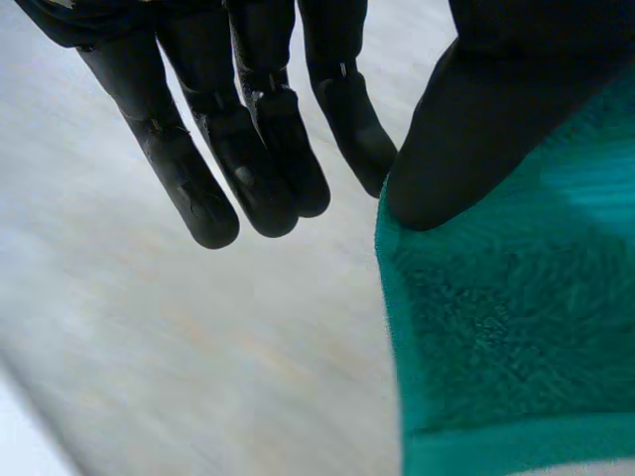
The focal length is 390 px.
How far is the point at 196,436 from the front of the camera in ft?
1.565

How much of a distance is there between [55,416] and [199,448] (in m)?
0.209

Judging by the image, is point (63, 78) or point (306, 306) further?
point (63, 78)

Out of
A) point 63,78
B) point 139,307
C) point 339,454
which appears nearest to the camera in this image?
point 339,454

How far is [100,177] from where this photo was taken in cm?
63.1

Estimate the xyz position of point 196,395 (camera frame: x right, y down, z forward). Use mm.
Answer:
(-155, 196, 493)

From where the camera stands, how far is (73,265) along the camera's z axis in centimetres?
58.3

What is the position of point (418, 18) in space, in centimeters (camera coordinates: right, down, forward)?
(16.4, -36.8, 63.6)

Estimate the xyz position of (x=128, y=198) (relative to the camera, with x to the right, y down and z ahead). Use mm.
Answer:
(-299, -67, 610)

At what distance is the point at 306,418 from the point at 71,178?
534 millimetres

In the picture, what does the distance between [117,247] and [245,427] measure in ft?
1.065

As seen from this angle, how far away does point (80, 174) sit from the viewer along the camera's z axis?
2.098 feet

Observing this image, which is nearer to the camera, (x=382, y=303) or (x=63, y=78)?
(x=382, y=303)

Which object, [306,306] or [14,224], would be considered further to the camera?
[14,224]

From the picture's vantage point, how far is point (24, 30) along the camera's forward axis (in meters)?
0.783

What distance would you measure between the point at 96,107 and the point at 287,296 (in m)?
0.497

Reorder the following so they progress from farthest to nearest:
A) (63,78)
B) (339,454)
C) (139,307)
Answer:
(63,78) > (139,307) > (339,454)

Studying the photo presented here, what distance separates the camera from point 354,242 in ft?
1.746

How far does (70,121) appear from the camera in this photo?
0.681 meters

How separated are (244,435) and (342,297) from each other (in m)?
0.207

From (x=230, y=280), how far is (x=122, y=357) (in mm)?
179

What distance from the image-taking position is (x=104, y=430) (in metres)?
0.496

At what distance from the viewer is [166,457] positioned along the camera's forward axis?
1.557ft
